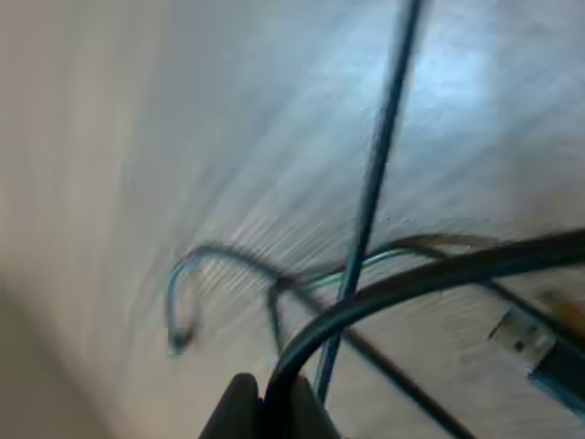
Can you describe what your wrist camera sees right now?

I see several dark cables crossing and curling over a pale, slightly shiny surface, with a metal-ended connector at the lower right. The dark tips of my gripper show at the bottom edge, with a thick cable between them. Much of the view is blurry.

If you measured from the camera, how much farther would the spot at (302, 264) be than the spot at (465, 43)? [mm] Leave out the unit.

91

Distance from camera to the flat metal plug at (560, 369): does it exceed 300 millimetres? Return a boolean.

False

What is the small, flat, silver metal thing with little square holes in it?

A USB plug

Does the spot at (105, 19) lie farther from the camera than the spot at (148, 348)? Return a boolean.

False

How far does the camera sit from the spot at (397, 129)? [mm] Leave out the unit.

142

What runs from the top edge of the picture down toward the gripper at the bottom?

It's a dark, thin cable.

